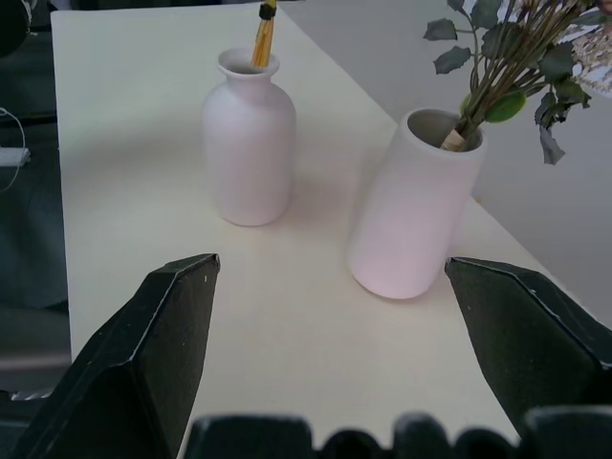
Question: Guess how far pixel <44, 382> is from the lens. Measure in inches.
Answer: 16.5

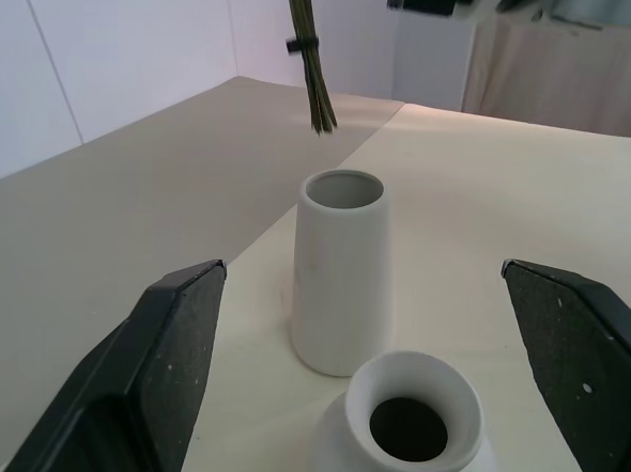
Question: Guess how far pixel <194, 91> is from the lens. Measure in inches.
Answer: 33.0

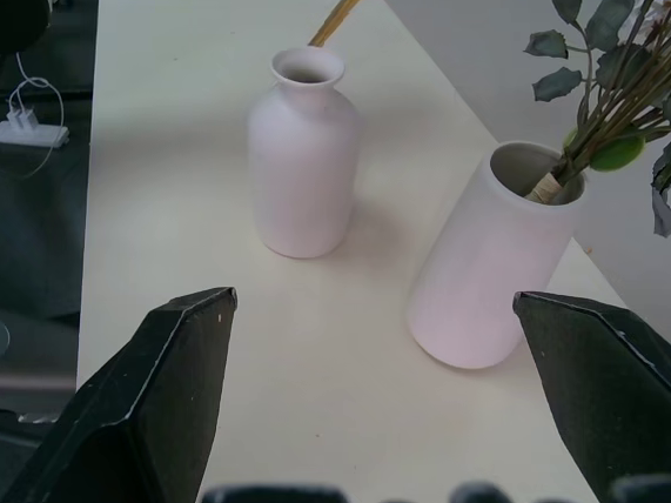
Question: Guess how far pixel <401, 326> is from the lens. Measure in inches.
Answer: 12.9

